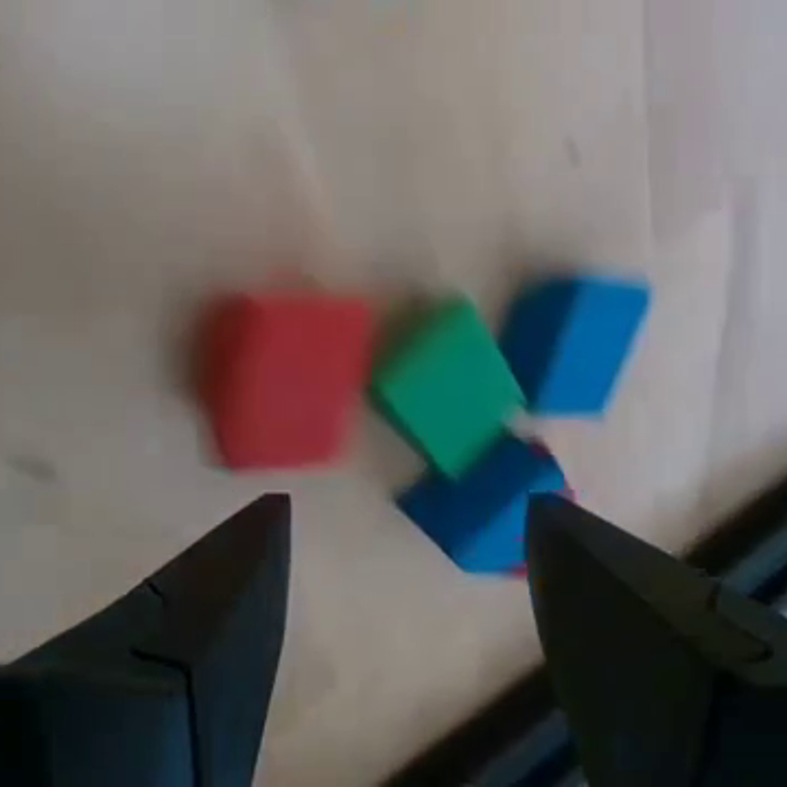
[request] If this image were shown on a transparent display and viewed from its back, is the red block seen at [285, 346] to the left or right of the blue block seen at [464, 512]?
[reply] Right
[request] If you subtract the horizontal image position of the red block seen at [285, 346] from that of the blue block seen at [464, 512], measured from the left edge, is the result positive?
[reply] Yes
